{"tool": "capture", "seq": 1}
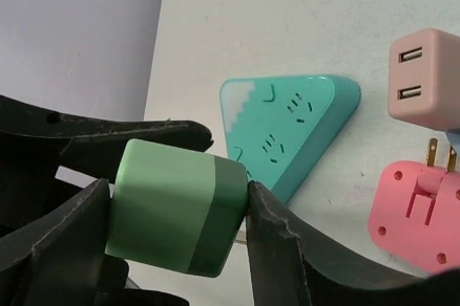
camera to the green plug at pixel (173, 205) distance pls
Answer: Around 0.133 m
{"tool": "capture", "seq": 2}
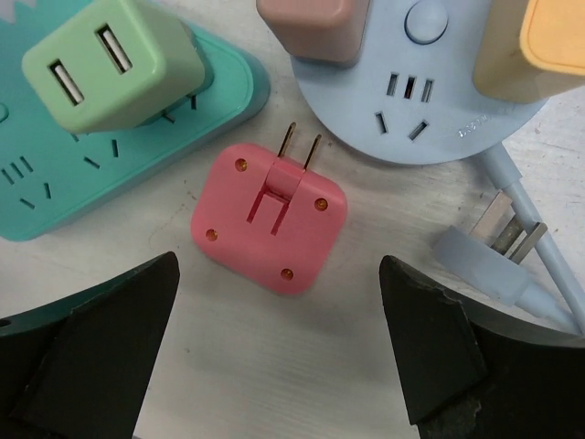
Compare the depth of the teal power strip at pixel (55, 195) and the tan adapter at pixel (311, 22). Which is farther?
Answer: The teal power strip
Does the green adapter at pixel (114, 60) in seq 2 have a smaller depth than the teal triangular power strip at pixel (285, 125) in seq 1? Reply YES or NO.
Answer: YES
